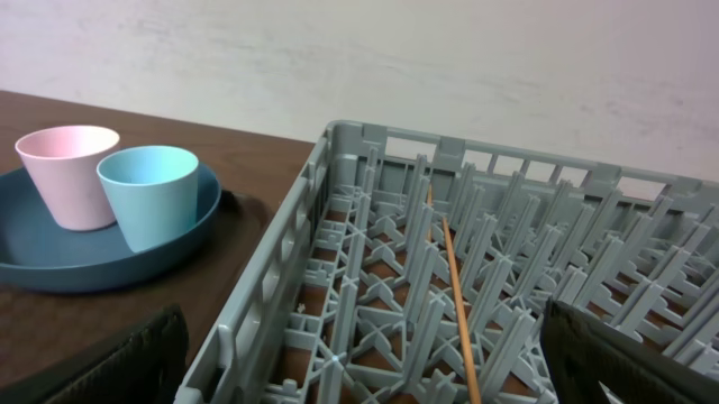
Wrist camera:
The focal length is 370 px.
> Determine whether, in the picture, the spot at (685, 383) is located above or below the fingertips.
Below.
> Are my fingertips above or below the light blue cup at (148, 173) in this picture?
Below.
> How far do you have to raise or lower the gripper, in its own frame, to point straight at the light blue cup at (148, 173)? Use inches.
1.8 inches down.
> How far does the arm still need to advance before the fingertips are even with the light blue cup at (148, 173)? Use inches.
9.6 inches.
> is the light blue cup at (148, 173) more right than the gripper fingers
No.
